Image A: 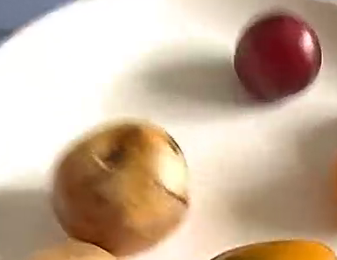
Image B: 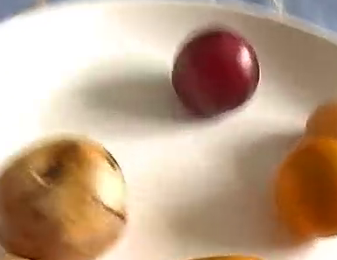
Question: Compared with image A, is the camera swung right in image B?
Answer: yes

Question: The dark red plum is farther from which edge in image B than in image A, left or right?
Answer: right

